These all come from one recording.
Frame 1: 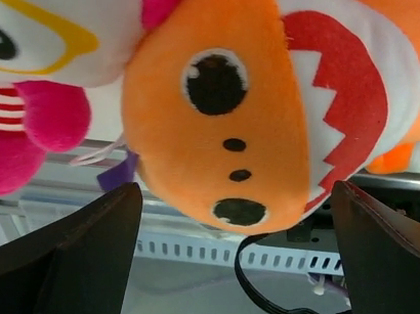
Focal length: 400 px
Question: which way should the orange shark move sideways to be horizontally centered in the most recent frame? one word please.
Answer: left

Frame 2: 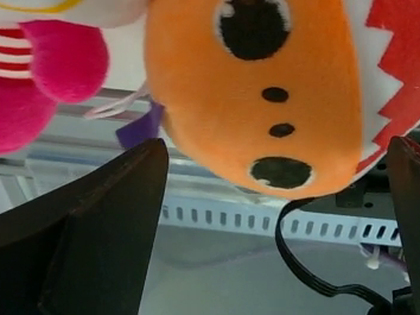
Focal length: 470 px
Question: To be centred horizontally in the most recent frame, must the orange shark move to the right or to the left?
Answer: left

